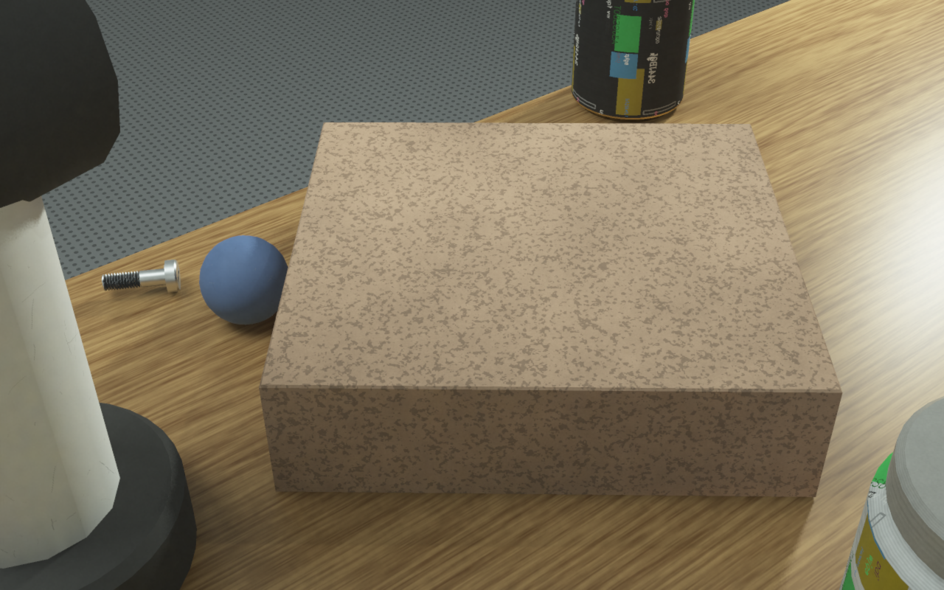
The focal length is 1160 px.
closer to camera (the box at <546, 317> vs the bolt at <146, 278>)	box
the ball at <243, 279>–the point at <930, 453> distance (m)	0.300
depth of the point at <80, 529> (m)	0.378
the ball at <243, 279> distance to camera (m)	0.497
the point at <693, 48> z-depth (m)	0.741
